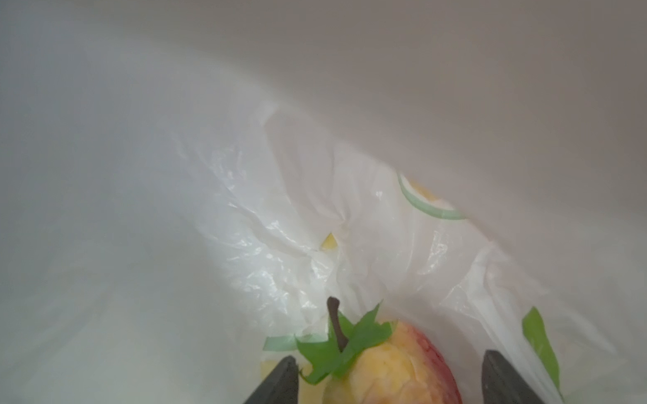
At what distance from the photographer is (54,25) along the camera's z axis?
19.1 cm

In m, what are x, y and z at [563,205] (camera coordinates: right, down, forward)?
(0.135, 0.001, 0.135)

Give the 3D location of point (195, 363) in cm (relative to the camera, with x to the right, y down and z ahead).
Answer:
(-5.8, 7.2, 14.1)

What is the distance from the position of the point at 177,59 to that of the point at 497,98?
188 millimetres

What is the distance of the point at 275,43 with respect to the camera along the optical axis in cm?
17.6

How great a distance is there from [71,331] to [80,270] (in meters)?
0.026

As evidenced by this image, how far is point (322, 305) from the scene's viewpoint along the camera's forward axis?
13.8cm

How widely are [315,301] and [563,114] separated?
17.5 centimetres

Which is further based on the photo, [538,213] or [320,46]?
[320,46]

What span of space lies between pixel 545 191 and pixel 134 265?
22.0 cm

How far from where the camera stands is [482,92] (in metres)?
0.155

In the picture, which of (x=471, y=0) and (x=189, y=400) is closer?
(x=189, y=400)

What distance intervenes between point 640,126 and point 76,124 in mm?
323

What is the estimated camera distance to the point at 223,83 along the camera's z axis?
0.173m

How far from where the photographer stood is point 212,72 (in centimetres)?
17.6

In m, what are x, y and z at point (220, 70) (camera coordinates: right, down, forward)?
(-0.057, -0.071, 0.176)

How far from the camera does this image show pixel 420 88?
16.0cm

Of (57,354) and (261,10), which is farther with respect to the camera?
(261,10)

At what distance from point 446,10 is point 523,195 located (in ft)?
0.390

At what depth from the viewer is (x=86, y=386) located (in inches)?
5.69

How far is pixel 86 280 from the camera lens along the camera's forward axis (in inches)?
6.14
